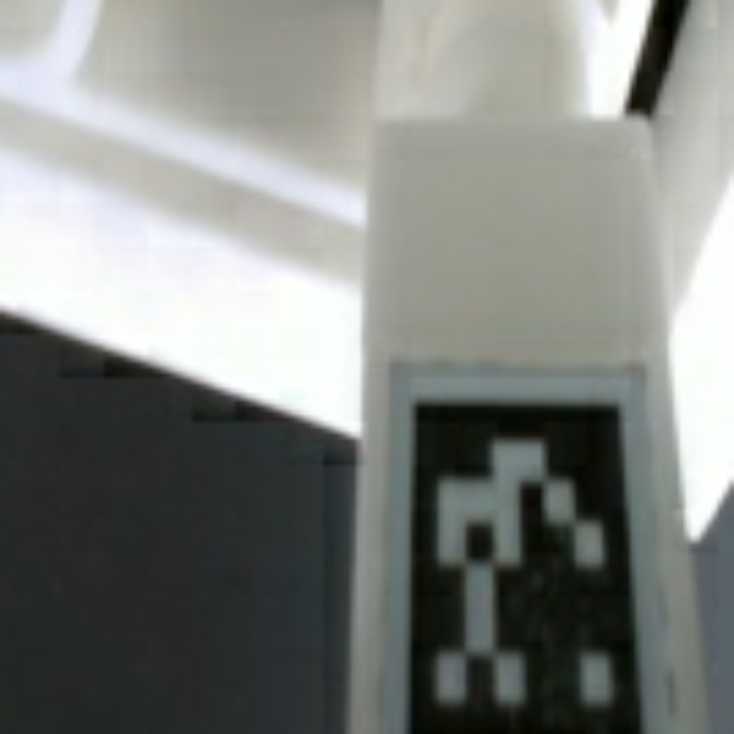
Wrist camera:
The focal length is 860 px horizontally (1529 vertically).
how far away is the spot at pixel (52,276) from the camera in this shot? About 143 mm
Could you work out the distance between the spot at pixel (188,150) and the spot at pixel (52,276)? About 27 mm
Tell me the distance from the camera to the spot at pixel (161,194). About 134 mm
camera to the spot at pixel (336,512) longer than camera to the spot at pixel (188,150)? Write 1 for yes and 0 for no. 1
